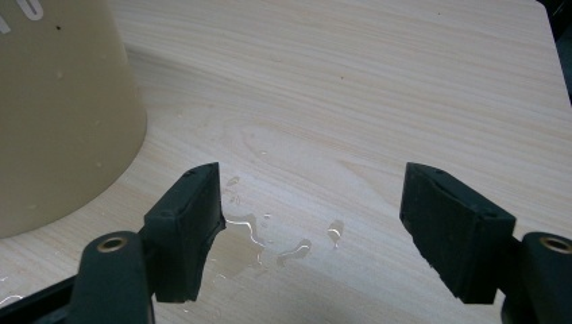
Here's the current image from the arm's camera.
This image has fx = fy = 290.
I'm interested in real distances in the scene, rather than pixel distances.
Please give distance of the spot at pixel (296, 216) from the spot at pixel (155, 66). -> 6.9 in
how far away is the spot at pixel (306, 87) from the camera in this shot -> 9.1 in
Checking: how far is the spot at pixel (37, 29) from my camera right now? -> 4.2 in
Work out which of the spot at pixel (157, 70) and the spot at pixel (240, 250) is closer to the camera. -> the spot at pixel (240, 250)
i need the depth for the spot at pixel (155, 66) -> 9.5 in
From the camera's point of view, which is nearer: the spot at pixel (296, 216) or the spot at pixel (99, 263)? -> the spot at pixel (99, 263)
